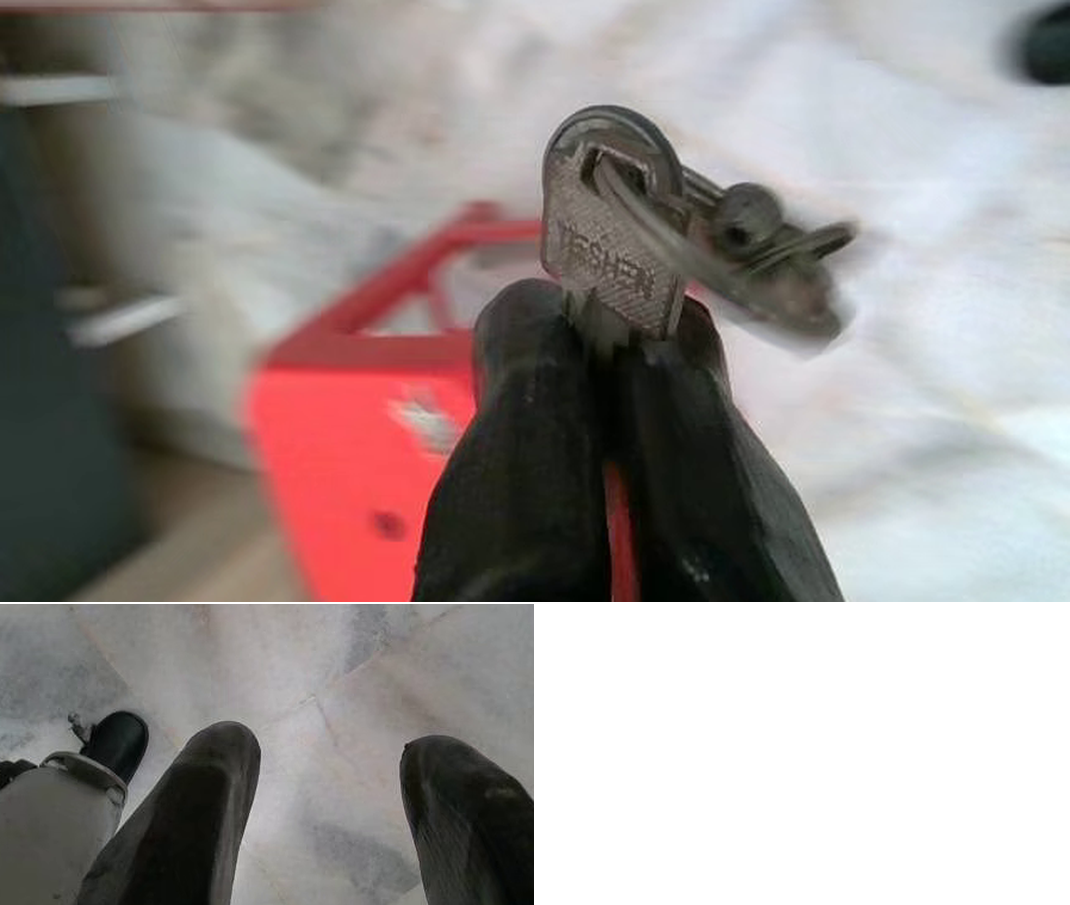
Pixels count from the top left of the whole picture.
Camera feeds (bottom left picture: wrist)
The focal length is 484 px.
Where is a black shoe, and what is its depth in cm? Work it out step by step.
Location: (118, 739)
Opposite edges: (92, 729), (143, 754)
Apparent size = √((143 − 92)² + (754 − 729)²) = 57 px
True size ≈ 7.4 cm
Depth = focal length × true size / apparent size = 484 × 7.4 / 57 = 62.8 cm
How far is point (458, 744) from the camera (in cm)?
9.1
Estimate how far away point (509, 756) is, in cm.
74.2
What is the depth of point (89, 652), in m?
0.622
